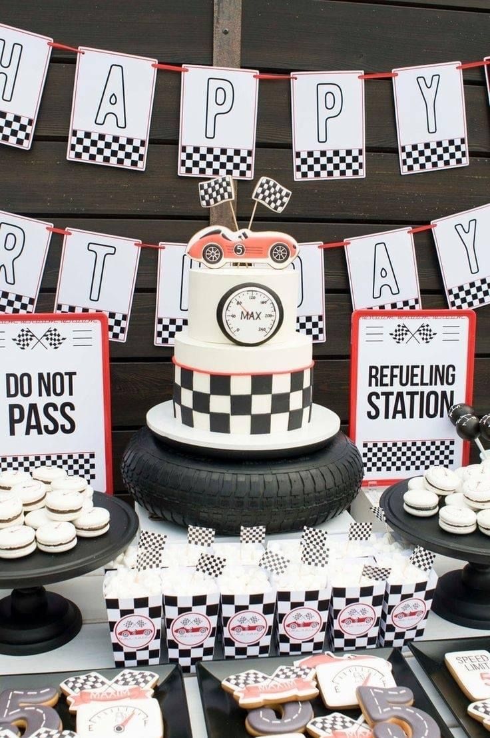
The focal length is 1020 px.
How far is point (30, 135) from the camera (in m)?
1.828
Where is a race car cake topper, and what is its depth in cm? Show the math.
Pixel: (242, 239)
Edges: (198, 232), (295, 239)
Span in the image = sqrt((295 - 198)^2 + (239 - 232)^2) = 97 px
Actual span: about 15.4 cm
Depth = focal length * actual span / span in the image = 1020 * 15.4 / 97 = 161.9 cm
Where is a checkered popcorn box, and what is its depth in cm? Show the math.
Pixel: (134, 616)
Edges: (129, 571), (138, 666)
Span in the image = sqrt((138 - 129)^2 + (666 - 571)^2) = 95 px
Actual span: about 12.3 cm
Depth = focal length * actual span / span in the image = 1020 * 12.3 / 95 = 132.1 cm
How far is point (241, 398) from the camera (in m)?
1.569
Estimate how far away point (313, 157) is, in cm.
192.5
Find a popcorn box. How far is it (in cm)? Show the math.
Pixel: (406, 611)
Edges: (386, 645), (433, 569)
Span in the image = sqrt((433 - 386)^2 + (645 - 569)^2) = 89 px
Actual span: about 12.0 cm
Depth = focal length * actual span / span in the image = 1020 * 12.0 / 89 = 137.5 cm
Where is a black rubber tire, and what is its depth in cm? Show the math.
Pixel: (242, 485)
Edges: (125, 483), (357, 489)
Span in the image = sqrt((357 - 125)^2 + (489 - 483)^2) = 232 px
Actual span: about 35.1 cm
Depth = focal length * actual span / span in the image = 1020 * 35.1 / 232 = 154.3 cm
